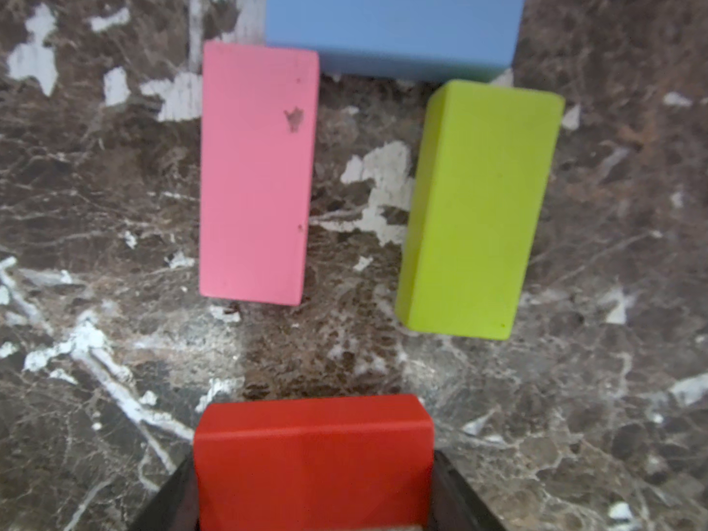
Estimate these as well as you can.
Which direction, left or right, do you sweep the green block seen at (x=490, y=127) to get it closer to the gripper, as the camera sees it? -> Left
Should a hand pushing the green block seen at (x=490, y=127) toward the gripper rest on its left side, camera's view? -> No
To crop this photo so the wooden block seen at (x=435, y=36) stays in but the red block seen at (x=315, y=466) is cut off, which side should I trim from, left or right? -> Left
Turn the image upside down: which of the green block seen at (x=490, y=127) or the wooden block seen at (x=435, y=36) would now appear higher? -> The green block
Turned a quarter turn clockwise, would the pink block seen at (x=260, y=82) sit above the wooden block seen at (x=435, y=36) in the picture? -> Yes
